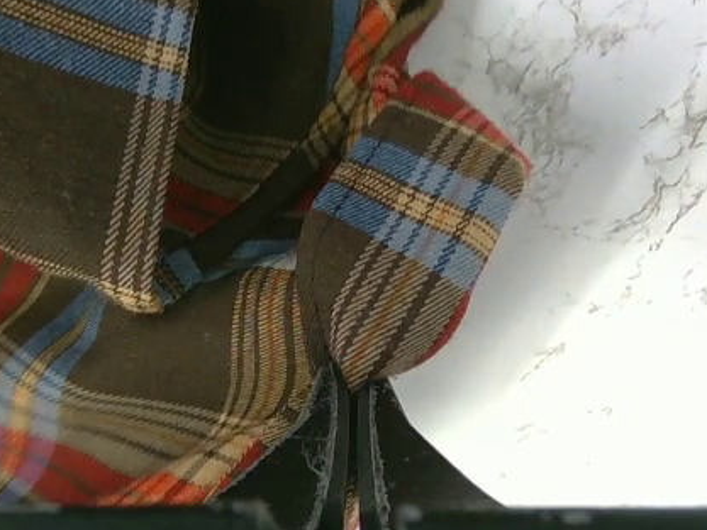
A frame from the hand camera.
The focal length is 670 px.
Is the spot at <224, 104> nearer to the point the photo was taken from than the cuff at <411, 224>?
no
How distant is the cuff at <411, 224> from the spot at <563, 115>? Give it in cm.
approximately 8.9cm
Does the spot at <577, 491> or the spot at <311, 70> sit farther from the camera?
the spot at <577, 491>
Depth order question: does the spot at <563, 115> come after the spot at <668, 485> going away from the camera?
no
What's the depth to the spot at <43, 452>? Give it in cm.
approximately 24.0cm
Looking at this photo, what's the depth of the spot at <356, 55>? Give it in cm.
approximately 20.3cm
